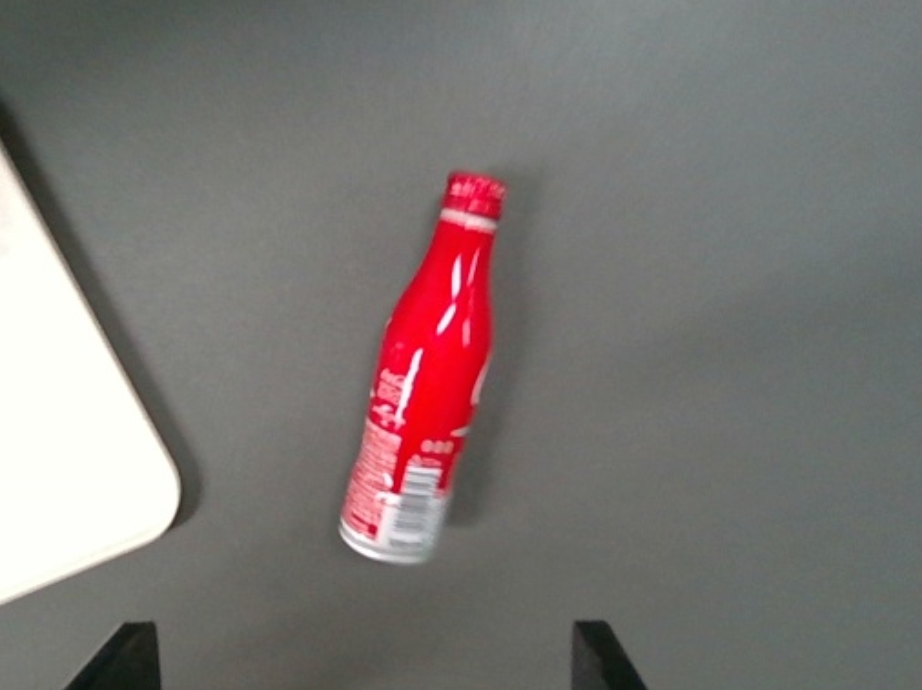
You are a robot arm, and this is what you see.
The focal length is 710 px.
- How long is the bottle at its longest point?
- 17.9 cm
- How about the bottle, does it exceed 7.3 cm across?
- nope
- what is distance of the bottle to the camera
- 30.2 cm
